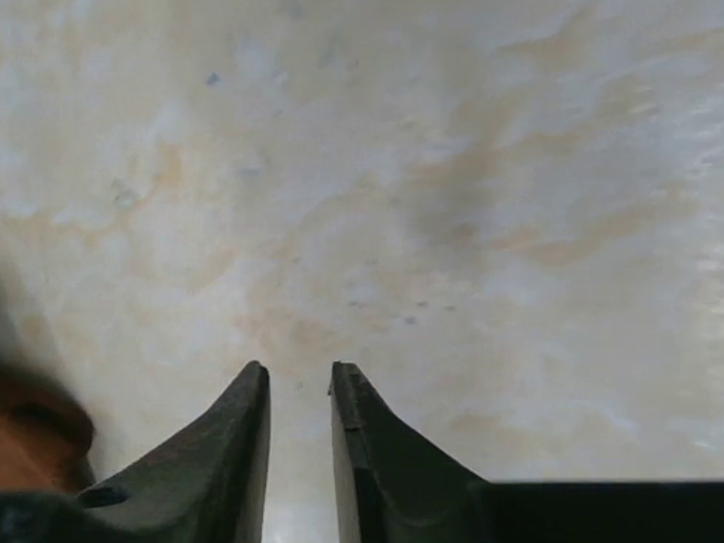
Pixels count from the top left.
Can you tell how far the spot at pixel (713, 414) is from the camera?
approximately 206 mm
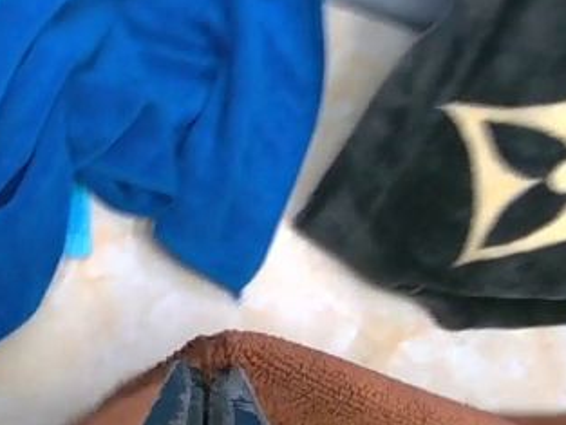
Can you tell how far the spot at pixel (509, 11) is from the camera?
approximately 462 mm
